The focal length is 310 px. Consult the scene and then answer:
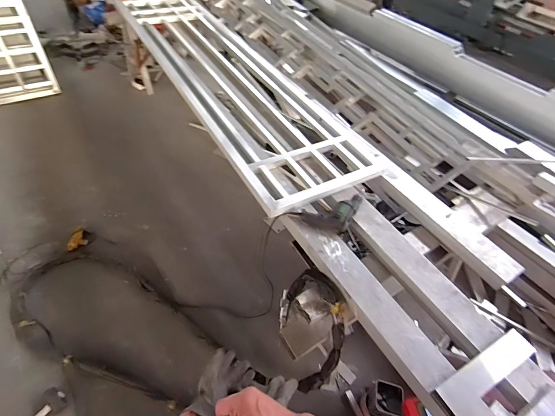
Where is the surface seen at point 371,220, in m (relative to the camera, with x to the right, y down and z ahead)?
(0.366, 0.051, 1.237)

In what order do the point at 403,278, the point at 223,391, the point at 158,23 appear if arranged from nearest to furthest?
1. the point at 223,391
2. the point at 403,278
3. the point at 158,23

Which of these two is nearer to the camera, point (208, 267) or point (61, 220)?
point (208, 267)

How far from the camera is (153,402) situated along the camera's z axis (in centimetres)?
141.2

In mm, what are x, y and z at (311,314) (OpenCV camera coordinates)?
(112, 354, 1032)

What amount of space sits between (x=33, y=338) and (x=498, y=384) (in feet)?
6.328

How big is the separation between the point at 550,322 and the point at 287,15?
2.646m

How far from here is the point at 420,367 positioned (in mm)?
910

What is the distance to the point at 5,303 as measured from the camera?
164.0cm

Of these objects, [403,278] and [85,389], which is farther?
[85,389]

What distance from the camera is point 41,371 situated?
142.5 centimetres

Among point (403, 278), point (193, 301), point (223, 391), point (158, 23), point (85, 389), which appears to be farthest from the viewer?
point (158, 23)

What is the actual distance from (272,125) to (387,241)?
80.2cm

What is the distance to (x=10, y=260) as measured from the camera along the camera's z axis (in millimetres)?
1688

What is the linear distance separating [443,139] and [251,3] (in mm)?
1842

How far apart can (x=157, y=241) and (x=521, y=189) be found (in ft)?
6.215

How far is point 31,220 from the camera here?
1.805m

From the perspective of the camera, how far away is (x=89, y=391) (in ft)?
4.412

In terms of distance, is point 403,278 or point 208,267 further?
point 208,267

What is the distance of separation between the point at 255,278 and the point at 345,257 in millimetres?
703

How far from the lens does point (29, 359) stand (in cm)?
140.3

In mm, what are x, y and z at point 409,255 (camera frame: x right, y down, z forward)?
(477, 173, 1152)

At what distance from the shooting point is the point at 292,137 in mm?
1539
